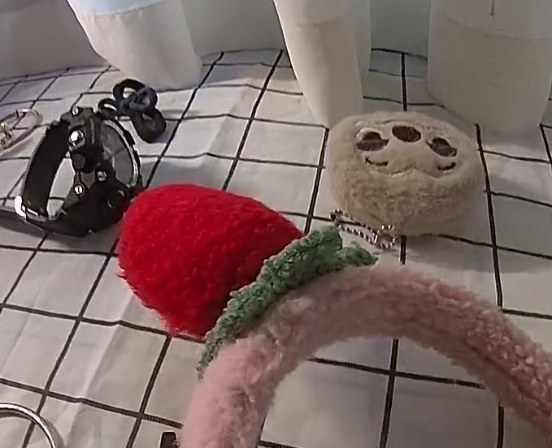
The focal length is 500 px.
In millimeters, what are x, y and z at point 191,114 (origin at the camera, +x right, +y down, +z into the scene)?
(-53, -74, 322)

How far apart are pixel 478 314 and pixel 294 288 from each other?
6.5 centimetres

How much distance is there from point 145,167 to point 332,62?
123 millimetres

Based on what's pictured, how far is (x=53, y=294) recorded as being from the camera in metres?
0.23

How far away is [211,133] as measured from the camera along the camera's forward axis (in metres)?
0.30

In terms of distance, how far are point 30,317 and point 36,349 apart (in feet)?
0.06

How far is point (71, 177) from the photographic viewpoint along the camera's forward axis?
29.1cm

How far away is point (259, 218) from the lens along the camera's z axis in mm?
148

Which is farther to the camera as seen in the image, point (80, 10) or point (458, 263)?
point (80, 10)

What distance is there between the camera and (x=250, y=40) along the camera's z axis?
0.38m

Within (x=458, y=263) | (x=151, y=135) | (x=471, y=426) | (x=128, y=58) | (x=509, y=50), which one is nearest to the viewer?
(x=471, y=426)

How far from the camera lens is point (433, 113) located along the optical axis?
309 millimetres

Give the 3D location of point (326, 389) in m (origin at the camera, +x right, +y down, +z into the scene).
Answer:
(0.020, 0.063, 0.185)

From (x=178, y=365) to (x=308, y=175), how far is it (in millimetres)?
127

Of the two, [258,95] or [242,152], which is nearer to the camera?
[242,152]

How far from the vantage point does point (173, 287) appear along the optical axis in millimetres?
138

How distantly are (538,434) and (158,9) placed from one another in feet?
1.04

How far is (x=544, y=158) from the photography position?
27.8cm

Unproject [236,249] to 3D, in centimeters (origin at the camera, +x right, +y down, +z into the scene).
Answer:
(-1.1, 0.7, 13.8)

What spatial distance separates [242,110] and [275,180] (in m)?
0.07

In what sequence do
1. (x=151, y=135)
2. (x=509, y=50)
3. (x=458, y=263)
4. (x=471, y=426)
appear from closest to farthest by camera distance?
(x=471, y=426)
(x=458, y=263)
(x=509, y=50)
(x=151, y=135)

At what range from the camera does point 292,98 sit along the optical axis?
1.078 ft
